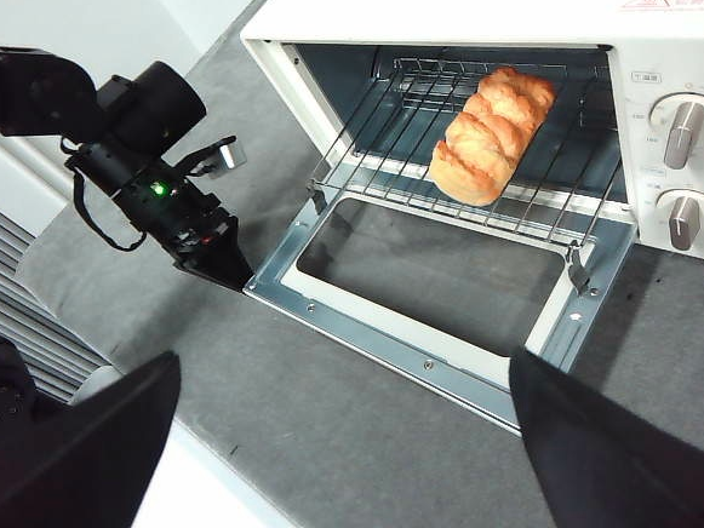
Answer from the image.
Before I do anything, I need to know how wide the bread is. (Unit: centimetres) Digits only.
5.0

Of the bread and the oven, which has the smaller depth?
bread

